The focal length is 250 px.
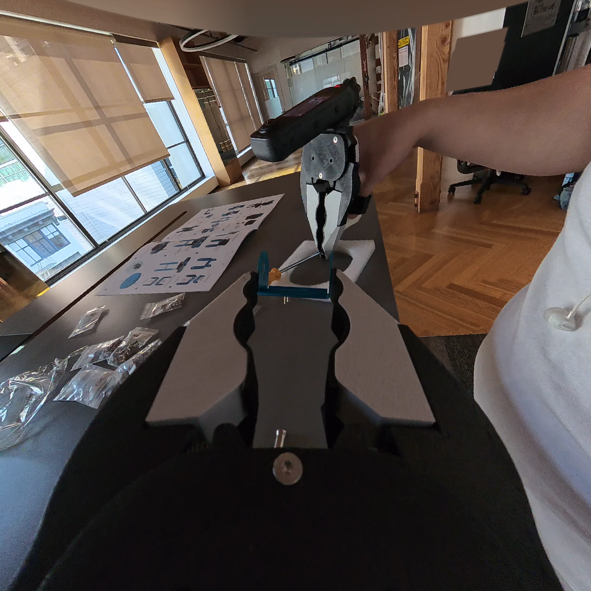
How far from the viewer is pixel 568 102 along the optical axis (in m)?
0.26

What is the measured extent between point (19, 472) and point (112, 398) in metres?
0.29

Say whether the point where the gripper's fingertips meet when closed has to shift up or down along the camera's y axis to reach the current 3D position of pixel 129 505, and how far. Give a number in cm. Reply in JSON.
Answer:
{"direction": "down", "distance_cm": 5.3}

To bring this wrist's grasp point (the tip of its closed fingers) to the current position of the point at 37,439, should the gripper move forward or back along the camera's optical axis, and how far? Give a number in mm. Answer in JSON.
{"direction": "forward", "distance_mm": 99}

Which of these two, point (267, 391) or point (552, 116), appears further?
point (552, 116)

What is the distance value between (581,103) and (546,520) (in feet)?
1.24

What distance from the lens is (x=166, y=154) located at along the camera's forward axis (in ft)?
15.74

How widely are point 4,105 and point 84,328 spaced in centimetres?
415.7

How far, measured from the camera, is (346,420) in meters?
0.07

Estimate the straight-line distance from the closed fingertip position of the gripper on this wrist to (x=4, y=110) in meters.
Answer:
4.46

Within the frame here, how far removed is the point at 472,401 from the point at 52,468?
1.092ft

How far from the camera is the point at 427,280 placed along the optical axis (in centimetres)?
185.4

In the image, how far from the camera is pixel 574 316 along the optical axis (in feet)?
0.54

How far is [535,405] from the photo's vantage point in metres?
0.18

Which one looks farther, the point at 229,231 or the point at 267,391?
the point at 229,231

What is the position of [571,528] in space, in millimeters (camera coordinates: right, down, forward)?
(165, 139, 148)

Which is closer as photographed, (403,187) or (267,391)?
(267,391)

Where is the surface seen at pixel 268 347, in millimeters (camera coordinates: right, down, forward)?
(-29, 56, 266)

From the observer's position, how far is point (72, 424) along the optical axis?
256 mm

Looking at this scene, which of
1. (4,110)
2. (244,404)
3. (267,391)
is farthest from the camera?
(4,110)

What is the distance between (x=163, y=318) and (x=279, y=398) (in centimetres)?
24.1

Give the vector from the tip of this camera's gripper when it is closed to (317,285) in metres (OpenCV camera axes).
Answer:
(0.029, 0.002, 0.164)

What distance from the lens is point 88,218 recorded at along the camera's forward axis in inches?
140.59

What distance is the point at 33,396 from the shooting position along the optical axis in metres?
0.30

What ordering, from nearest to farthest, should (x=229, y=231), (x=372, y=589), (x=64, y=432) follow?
(x=372, y=589), (x=64, y=432), (x=229, y=231)

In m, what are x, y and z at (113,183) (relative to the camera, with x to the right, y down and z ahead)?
(-2.918, -1.795, 3.967)

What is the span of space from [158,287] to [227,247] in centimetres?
14.3
